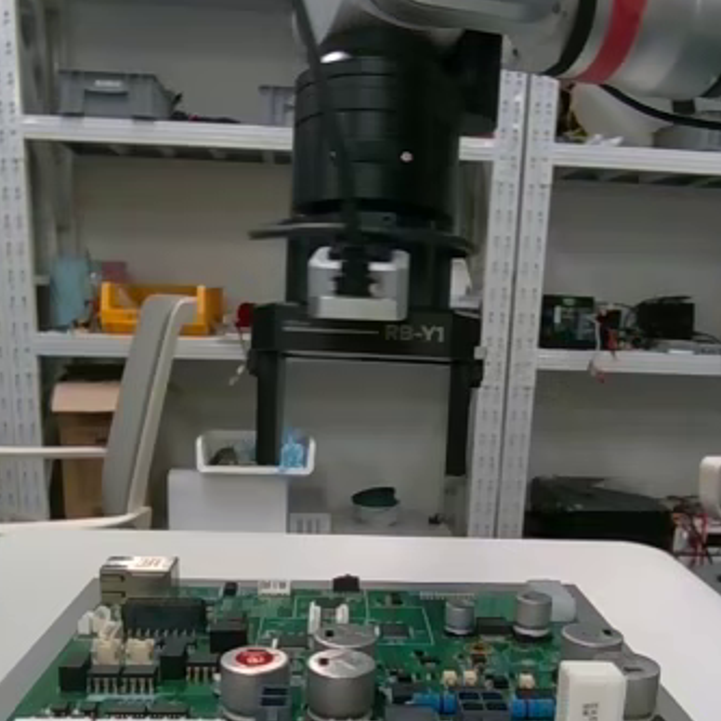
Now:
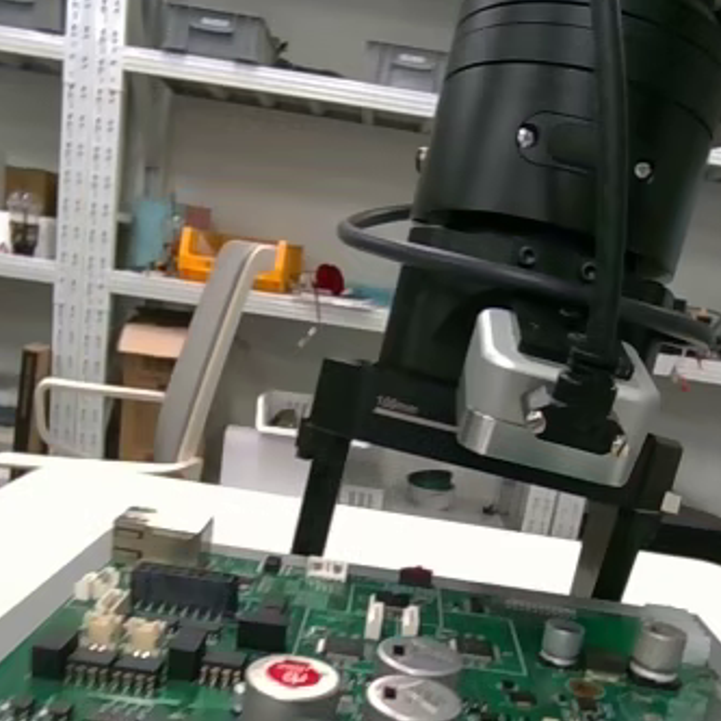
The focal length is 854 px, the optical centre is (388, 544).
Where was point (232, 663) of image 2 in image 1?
[209, 662]
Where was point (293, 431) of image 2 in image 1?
[234, 468]
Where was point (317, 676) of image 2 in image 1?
[271, 657]
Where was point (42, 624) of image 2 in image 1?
[60, 653]
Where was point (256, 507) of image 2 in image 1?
[212, 544]
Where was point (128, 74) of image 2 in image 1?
[29, 142]
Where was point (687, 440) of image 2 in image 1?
[612, 428]
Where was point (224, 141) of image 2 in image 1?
[131, 195]
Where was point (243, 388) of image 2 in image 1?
[181, 432]
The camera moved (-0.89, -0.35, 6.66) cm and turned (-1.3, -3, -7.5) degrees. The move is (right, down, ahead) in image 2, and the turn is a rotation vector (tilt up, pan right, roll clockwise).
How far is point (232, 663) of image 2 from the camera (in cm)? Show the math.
Same point in image 1: (209, 662)
Lens distortion: small
Corrected for the turn = (209, 662) rotated by (1.3, 3, 7.5) degrees = (243, 620)
Parallax in y = 620 - 663 = -43 px
Pixels from centre = 620 - 544 = 76 px
Depth = (focal length · move down - pixels from centre · move ahead) / parallax = (854 · (-0.35) - 76 · 6.66) / (-43) = (-298.9 - 506.16) / (-43) = -805.06 / (-43) = 18.7 cm
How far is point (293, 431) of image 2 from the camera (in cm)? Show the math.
Same point in image 1: (234, 468)
Lens distortion: small
Corrected for the turn = (234, 468) rotated by (1.3, 3, 7.5) degrees = (292, 433)
Parallax in y = 433 - 431 = 2 px, too small to triangulate
Depth ≈ 256.4 cm
